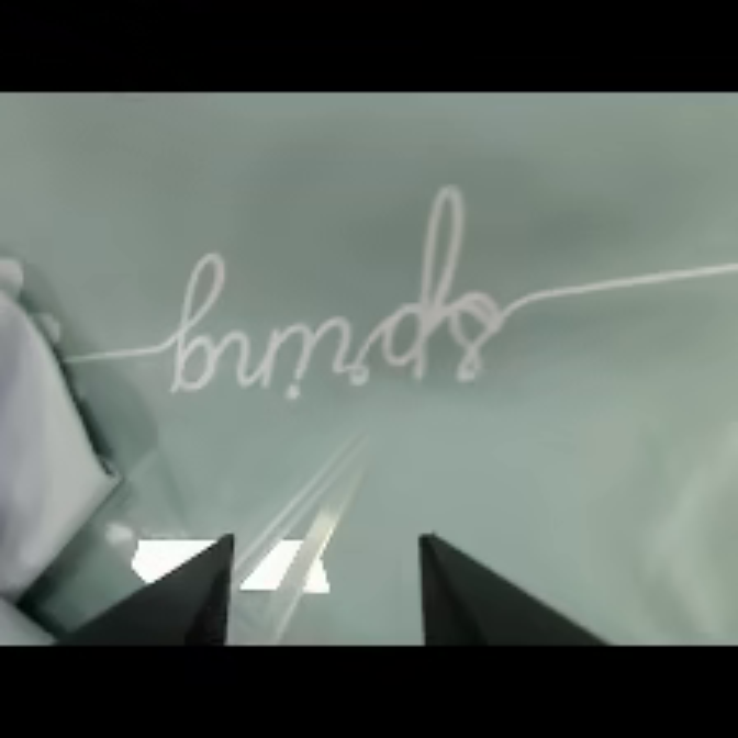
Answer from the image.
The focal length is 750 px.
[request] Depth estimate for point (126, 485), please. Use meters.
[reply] About 0.268 m
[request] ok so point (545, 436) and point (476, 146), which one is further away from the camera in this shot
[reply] Point (545, 436)
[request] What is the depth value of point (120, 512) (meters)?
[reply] About 0.275 m
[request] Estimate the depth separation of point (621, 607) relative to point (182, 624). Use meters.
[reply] About 0.061 m
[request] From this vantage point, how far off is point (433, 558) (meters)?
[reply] About 0.180 m
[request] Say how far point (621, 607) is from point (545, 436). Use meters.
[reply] About 0.053 m
